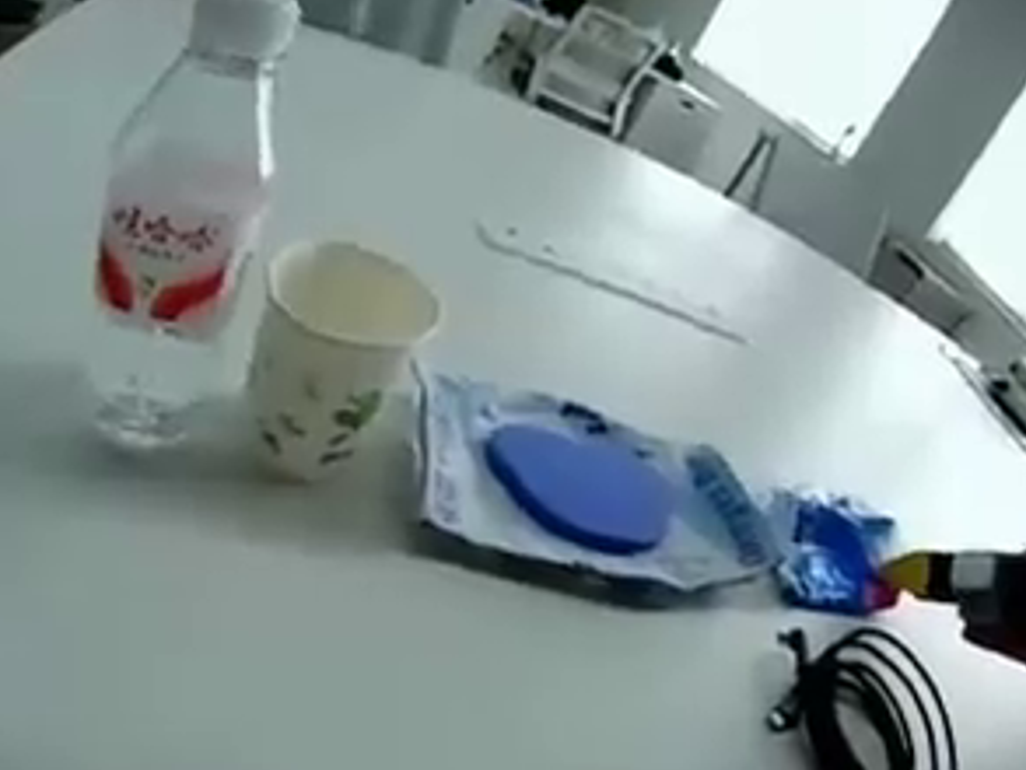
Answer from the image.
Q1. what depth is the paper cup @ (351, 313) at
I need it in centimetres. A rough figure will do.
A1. 30 centimetres

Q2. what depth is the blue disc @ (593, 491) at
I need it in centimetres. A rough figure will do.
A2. 36 centimetres

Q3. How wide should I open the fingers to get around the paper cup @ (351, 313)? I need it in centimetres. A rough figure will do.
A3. 5 centimetres

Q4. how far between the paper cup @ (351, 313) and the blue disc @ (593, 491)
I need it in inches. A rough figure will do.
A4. 6 inches

